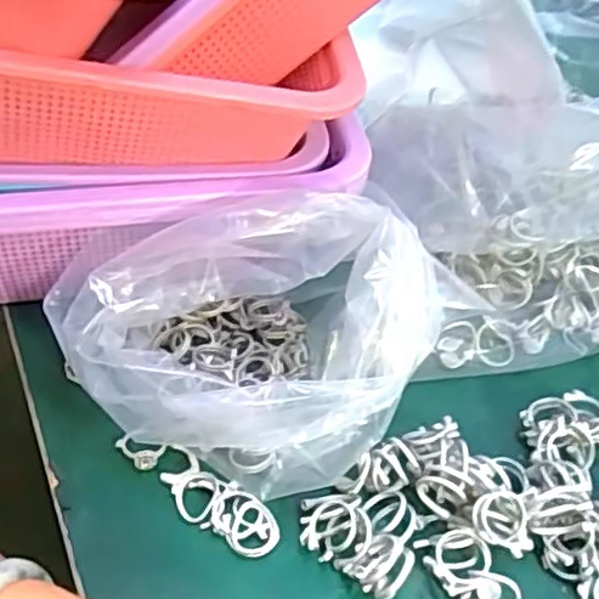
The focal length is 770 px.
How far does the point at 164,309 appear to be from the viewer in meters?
0.357

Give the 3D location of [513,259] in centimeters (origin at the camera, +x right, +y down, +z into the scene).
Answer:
(12.2, -2.2, 44.8)

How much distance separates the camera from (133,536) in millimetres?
327

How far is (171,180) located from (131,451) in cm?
12.7

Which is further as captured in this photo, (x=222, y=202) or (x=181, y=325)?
(x=181, y=325)

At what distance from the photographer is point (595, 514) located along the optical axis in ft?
1.091

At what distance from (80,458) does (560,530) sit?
216 mm

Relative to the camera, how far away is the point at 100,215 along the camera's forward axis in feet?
1.138

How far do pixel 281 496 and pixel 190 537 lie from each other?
44mm

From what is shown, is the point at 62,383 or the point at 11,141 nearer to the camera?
the point at 11,141

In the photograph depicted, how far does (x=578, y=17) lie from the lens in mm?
564

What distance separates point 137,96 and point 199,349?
12.8 cm

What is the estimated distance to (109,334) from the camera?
1.120 ft

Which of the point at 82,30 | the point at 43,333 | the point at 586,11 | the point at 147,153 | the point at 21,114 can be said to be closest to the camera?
the point at 82,30

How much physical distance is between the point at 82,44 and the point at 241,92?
0.220ft

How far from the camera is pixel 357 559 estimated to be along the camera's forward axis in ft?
1.054

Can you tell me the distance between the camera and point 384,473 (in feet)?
1.149

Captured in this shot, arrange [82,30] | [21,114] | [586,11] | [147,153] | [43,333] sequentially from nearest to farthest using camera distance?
[82,30], [21,114], [147,153], [43,333], [586,11]

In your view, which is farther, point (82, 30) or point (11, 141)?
point (11, 141)

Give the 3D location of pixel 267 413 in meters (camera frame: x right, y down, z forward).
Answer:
(-0.013, 0.047, 0.314)

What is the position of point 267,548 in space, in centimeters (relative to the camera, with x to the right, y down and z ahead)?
(-1.4, 10.8, 32.9)

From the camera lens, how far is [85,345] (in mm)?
326
